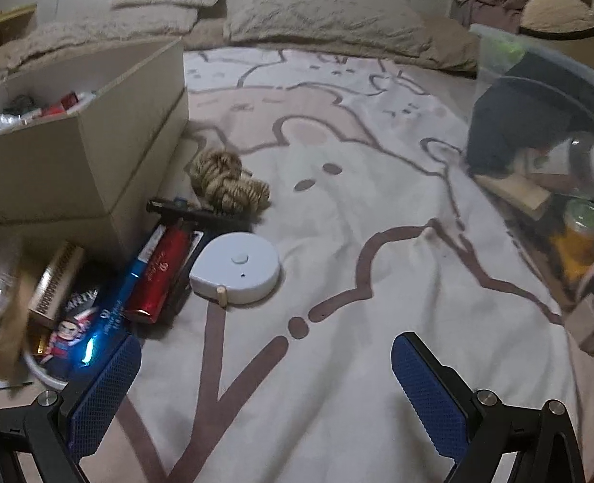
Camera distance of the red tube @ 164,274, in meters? 0.171m
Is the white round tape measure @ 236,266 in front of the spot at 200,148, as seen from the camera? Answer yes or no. yes
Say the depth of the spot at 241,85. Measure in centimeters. 47.4cm
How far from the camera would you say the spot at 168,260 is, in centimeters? 17.9cm
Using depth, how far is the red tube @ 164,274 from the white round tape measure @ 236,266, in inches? 1.8in
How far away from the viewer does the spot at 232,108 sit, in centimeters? 39.5cm
